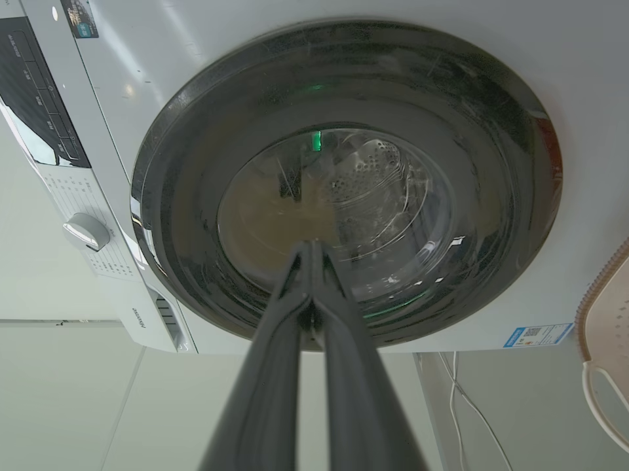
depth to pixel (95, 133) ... 35.4 centimetres.
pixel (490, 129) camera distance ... 30.9 centimetres.
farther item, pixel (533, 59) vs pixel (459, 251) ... Pixel (459, 251).
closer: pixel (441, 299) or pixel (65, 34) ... Pixel (65, 34).
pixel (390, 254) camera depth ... 50.2 centimetres.
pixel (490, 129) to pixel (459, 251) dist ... 17.8 centimetres.
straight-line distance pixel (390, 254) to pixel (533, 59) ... 29.3 centimetres.
